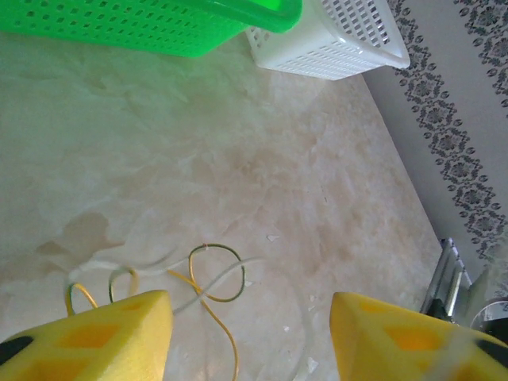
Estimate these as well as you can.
How far is the white basket seen at x=343, y=39 displaced sideways from the gripper fingers in inches? Positive means right.
=> +3.2
Should the TCP slide left or right to align with the green plastic basket seen at x=187, y=28?
=> left
Along the gripper's pointing direction, how far is the fingertip plane from the white basket seen at x=343, y=39 in inches?
=> 9.4
wrist camera vertical offset from the gripper's centerline to the green plastic basket seen at x=187, y=28
Answer in inches. Use signs: + is down.
=> -3.2
how much further forward from the fingertips to the green plastic basket seen at x=187, y=28
Answer in inches.
=> 6.9
